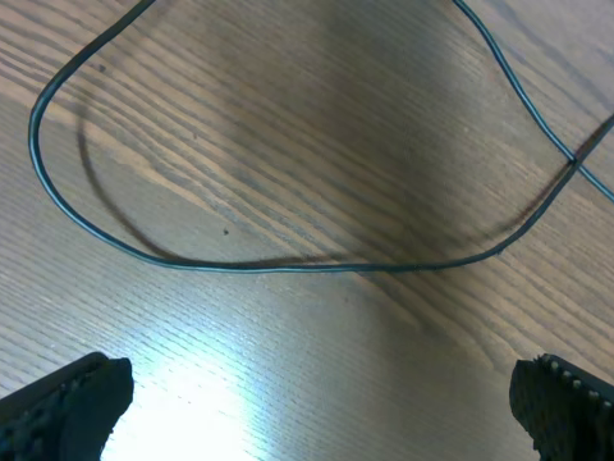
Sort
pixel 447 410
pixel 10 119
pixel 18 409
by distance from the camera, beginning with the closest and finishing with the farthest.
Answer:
pixel 18 409 → pixel 10 119 → pixel 447 410

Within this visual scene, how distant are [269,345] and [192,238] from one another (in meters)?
0.081

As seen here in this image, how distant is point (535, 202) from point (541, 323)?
0.086m

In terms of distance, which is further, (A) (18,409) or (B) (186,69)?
(B) (186,69)

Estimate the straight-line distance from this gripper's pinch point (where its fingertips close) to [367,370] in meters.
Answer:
0.186

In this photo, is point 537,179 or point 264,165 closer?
point 264,165

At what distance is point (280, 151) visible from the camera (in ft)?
0.873

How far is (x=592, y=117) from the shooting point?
0.980 feet

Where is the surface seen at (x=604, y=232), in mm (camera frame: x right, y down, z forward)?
(220, 1, 296)

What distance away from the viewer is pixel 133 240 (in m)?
0.252

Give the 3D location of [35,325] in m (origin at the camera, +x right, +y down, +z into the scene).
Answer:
(-0.156, 0.055, 0.243)

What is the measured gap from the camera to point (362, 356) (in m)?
0.268

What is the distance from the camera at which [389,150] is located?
0.906 ft

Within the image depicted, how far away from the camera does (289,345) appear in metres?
0.262

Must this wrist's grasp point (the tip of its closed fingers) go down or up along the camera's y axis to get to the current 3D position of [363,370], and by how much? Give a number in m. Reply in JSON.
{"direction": "down", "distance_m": 0.057}

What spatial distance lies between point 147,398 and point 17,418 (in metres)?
0.202

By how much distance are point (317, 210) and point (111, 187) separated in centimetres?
12.5

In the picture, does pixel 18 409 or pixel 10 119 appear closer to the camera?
pixel 18 409

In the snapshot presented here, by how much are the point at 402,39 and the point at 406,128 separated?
0.204ft

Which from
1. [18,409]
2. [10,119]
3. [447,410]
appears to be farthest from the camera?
[447,410]

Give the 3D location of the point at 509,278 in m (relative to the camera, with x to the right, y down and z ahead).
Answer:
(0.142, 0.034, 0.285)

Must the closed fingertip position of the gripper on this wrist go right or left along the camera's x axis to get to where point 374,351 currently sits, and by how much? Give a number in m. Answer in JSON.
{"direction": "right", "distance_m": 0.041}

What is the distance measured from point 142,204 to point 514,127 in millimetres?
257

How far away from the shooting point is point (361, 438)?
266 mm

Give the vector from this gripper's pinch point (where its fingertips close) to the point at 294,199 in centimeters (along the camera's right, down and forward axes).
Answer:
(-1.0, -5.4, 17.1)

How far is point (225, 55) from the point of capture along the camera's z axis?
0.264m

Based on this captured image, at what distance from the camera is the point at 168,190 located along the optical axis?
25.6 centimetres
